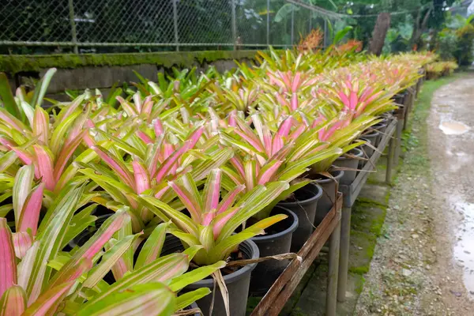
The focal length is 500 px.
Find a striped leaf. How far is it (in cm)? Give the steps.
Pixel: (50, 240)
Edges: (28, 303), (73, 185)
Size in pixels = √((73 - 28)² + (303 - 185)²) = 126 px
True size ≈ 24.6 cm
Depth = focal length · true size / size in pixels = 500 · 24.6 / 126 = 97.6 cm
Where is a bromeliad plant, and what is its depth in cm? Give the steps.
Pixel: (150, 167)
Edges: (95, 182), (229, 148)
Size in pixels = √((229 - 95)² + (182 - 148)²) = 138 px
True size ≈ 36.6 cm
Depth = focal length · true size / size in pixels = 500 · 36.6 / 138 = 132.6 cm
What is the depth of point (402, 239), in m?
2.833
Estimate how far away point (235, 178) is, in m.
1.441
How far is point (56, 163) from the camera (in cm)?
139.7
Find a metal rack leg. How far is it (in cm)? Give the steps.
Pixel: (344, 253)
Edges: (340, 301), (347, 208)
Size in pixels = √((347 - 340)² + (301 - 208)²) = 93 px
True size ≈ 39.6 cm
Depth = focal length · true size / size in pixels = 500 · 39.6 / 93 = 212.9 cm
